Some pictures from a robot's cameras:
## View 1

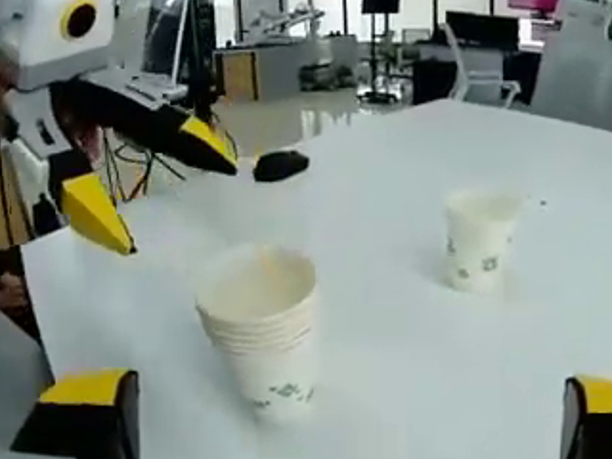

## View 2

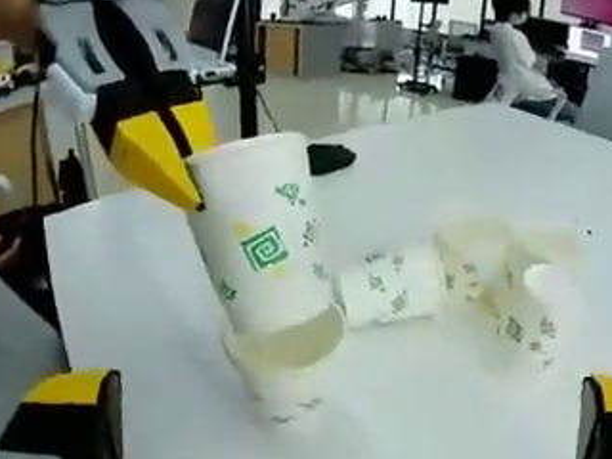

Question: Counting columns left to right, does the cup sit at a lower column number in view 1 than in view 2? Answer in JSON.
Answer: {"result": "no"}

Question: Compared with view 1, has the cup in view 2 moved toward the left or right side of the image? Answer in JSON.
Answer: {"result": "left"}

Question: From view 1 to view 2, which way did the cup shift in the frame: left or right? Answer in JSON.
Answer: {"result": "left"}

